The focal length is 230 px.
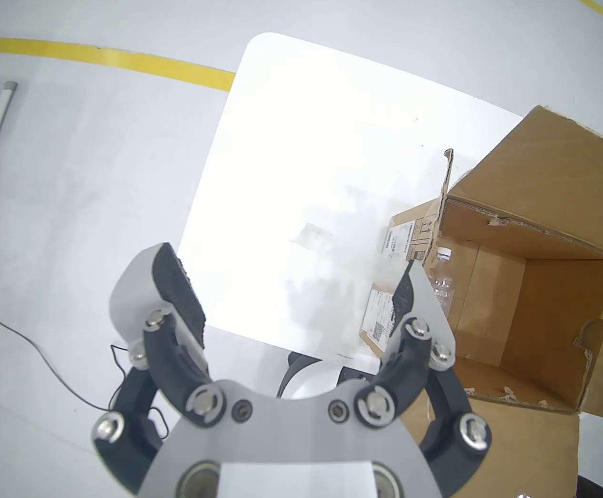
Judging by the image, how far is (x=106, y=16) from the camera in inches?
39.70

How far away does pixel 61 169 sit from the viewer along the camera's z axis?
38.98 inches

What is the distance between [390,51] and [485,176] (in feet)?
4.14

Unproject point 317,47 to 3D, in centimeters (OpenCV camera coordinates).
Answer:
(3.3, -40.5, 44.3)

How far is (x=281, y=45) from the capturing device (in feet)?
1.44

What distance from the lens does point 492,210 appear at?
275 mm

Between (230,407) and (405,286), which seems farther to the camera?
(405,286)

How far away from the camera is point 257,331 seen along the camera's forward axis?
0.42 m

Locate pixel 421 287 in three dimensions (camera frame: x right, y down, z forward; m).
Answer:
(0.055, 0.018, 0.105)

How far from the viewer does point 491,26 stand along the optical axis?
112.4 cm

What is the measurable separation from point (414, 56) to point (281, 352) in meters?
1.56

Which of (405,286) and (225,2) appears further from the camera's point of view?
(225,2)

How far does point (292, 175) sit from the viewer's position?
1.428 ft

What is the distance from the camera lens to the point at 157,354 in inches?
2.88

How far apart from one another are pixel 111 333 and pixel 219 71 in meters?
1.34

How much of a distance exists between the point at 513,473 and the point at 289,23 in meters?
1.63

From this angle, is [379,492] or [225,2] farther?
[225,2]
